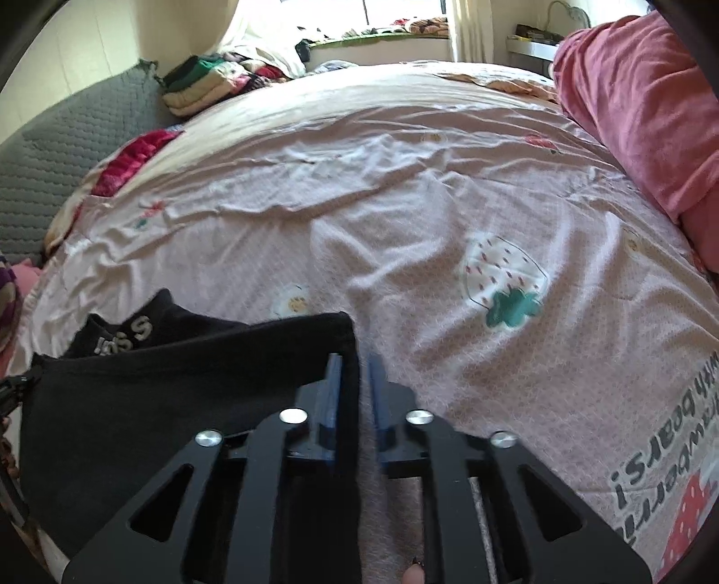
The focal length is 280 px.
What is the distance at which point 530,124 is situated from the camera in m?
0.299

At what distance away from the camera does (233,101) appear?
1.044m

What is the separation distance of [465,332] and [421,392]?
39 mm

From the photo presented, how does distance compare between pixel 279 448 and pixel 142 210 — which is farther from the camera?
pixel 142 210

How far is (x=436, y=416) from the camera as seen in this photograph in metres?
0.074

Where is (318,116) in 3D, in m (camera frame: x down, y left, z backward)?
(-0.334, 0.072, -0.432)

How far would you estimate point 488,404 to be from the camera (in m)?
0.110

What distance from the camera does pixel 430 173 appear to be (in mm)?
234

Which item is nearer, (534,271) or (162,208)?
(534,271)

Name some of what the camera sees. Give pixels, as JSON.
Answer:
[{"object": "pink pillow", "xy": [638, 103]}]

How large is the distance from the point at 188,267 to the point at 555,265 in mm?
306

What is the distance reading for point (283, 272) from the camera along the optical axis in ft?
0.641

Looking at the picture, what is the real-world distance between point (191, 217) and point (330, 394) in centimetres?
31.2

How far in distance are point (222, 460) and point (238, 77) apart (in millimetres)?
1910

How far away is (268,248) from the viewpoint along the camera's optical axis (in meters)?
0.216

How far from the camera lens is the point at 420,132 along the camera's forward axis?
30.2 centimetres

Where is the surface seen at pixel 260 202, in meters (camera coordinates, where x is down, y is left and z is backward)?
(-0.098, 0.102, -0.267)

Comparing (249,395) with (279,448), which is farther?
(249,395)
